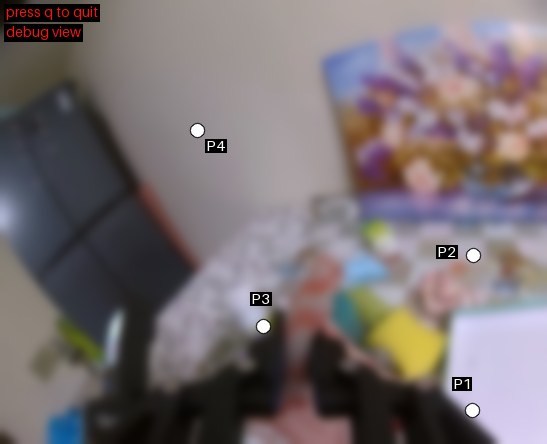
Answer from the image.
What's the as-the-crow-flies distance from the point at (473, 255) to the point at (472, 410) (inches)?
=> 10.1 inches.
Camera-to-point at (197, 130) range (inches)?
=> 34.7 inches.
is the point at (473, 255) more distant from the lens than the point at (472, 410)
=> Yes.
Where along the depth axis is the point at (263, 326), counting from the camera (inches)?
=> 13.9 inches.
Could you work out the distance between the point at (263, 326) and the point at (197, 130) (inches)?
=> 31.4 inches.
